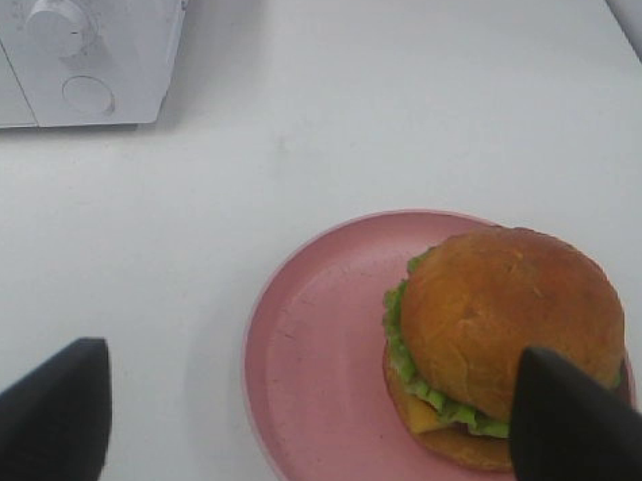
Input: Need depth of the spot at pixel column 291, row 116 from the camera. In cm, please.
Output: 53.9 centimetres
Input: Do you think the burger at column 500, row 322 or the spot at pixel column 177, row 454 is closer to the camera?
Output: the burger at column 500, row 322
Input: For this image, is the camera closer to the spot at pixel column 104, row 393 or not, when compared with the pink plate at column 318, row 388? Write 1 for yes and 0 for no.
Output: 1
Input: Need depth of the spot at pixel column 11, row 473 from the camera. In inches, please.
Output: 3.1 inches
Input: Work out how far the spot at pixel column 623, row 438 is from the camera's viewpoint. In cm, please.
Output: 9.1 centimetres
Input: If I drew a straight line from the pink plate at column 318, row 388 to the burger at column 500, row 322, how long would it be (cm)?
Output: 12.1 centimetres
